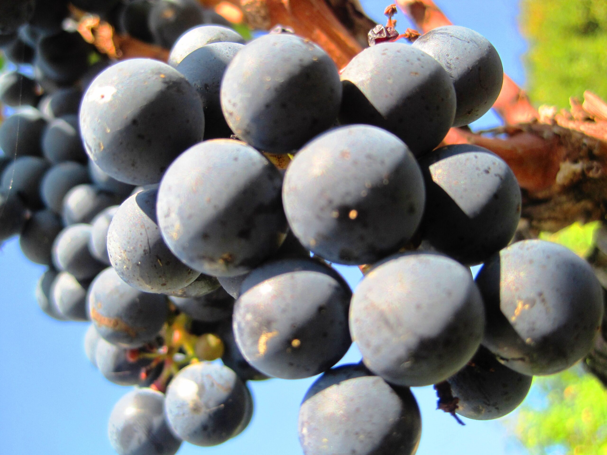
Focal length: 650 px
> Given 4 centimetres, is the ripe grape at (354, 194) nearer the camera than that? (yes/no)
no
> How far do you reckon the point at (123, 88) is from the ripe grape at (354, 194)? A rough figure will do. Reply in plain English.
Straight-line distance, the point at (123, 88) to the ripe grape at (354, 194): 3 centimetres.
> From where this photo was taken, how far away is the point at (397, 157)? A rough figure will do. Reply in plain English.
The camera's distance to the point at (397, 157) comes out to 6 centimetres.
